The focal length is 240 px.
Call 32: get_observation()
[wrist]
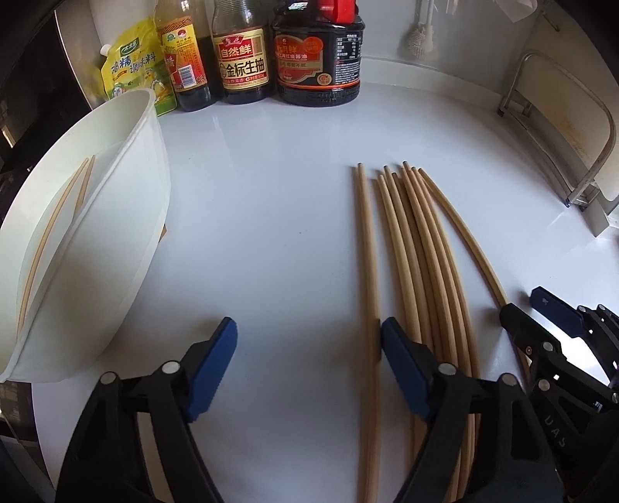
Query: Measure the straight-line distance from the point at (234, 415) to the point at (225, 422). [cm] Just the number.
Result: 0.7
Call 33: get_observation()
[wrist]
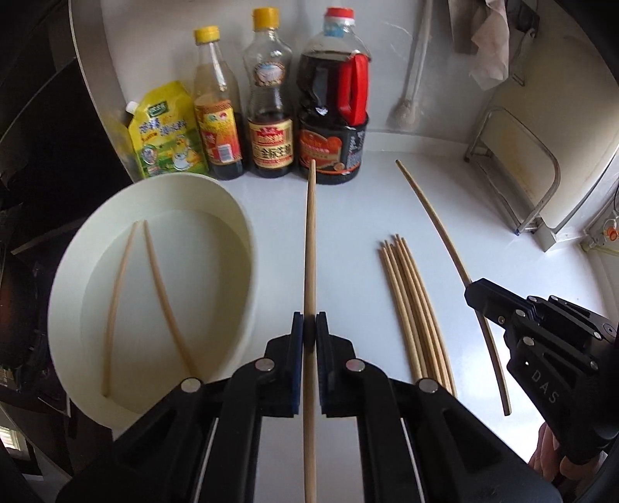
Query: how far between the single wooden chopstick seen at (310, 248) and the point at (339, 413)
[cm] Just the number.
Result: 10.4
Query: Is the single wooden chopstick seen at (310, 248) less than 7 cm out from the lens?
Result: Nope
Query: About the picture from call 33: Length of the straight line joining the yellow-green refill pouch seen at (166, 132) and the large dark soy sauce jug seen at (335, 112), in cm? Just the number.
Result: 26.7
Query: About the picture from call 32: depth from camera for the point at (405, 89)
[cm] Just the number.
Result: 25.9
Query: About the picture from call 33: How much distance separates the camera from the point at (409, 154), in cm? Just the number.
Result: 40.5
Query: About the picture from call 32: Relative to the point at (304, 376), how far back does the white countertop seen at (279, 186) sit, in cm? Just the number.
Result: 5.7
